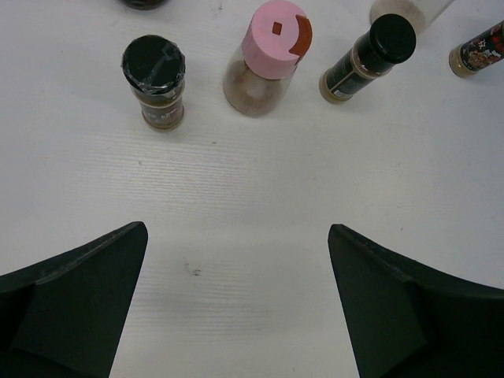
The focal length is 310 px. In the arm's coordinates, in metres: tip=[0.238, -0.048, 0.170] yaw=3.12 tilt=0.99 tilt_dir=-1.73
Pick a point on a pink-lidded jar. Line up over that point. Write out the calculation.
Pink-lidded jar: at (268, 55)
Where the gripper would land: (208, 225)
Error right in the picture: about 0.029 m
Error up in the picture: about 0.120 m
Picture right, in the arm's axes = (cos(yaw), sin(yaw)) = (cos(3.12), sin(3.12)) = (-1.000, 0.022)
Picture up, in the arm's axes = (-sin(yaw), cos(yaw)) = (-0.022, -1.000)
Move = error right * picture right + error up * picture up = 0.029 * (-1.000, 0.022) + 0.120 * (-0.022, -1.000) = (-0.032, -0.119) m
Goal = tip + move = (0.238, -0.048) + (-0.032, -0.119) = (0.206, -0.167) m
Length of the move = sqrt((-0.032)^2 + (-0.119)^2) = 0.123 m
Lined up before the move (within 0.02 m)? 0.123 >= 0.02, so no
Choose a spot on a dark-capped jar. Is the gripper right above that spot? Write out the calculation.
Dark-capped jar: at (155, 83)
Where the gripper would land: (208, 225)
Error right in the picture: about -0.046 m
Error up in the picture: about 0.093 m
Picture right, in the arm's axes = (cos(yaw), sin(yaw)) = (cos(3.12), sin(3.12)) = (-1.000, 0.022)
Picture up, in the arm's axes = (-sin(yaw), cos(yaw)) = (-0.022, -1.000)
Move = error right * picture right + error up * picture up = -0.046 * (-1.000, 0.022) + 0.093 * (-0.022, -1.000) = (0.044, -0.094) m
Goal = tip + move = (0.238, -0.048) + (0.044, -0.094) = (0.282, -0.142) m
Length of the move = sqrt(0.044^2 + (-0.094)^2) = 0.104 m
Lined up (within 0.02 m)? 0.104 >= 0.02, so no
